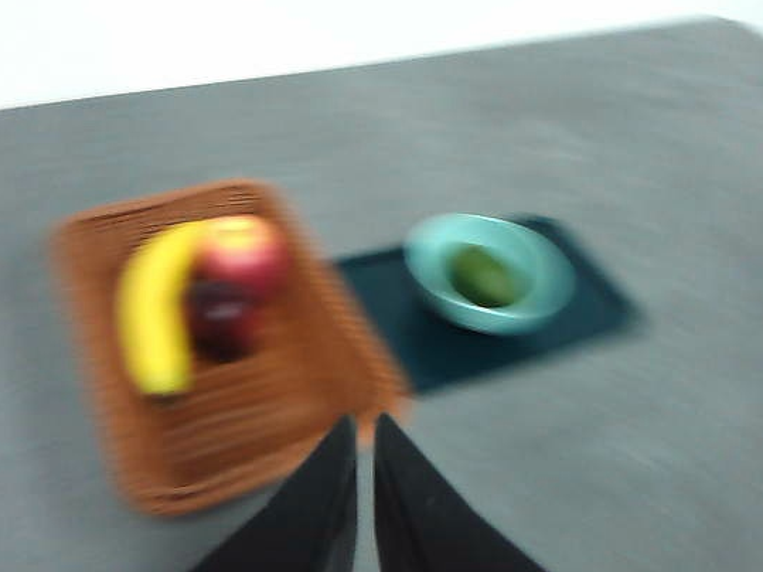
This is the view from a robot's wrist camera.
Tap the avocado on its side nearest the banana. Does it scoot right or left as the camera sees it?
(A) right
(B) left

A

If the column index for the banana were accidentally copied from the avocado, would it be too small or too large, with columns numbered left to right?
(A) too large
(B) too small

A

